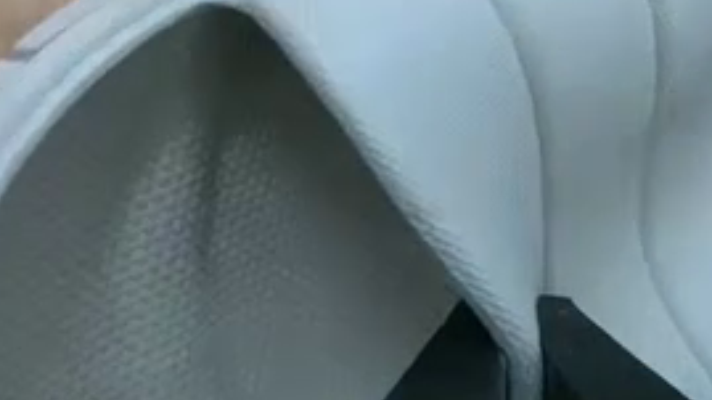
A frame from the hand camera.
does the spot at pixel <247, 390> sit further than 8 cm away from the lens Yes
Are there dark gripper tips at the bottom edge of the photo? Yes, there are.
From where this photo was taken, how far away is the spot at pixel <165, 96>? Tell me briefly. Maybe 10.8 cm.
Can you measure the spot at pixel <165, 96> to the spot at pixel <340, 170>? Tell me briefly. Best guess: 3.2 cm.
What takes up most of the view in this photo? A close-up of a pale, curved object with a textured inner surface fills most of the view.
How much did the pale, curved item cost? Can't tell from the photo.
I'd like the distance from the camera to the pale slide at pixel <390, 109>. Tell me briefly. I'd say 9.3 cm.
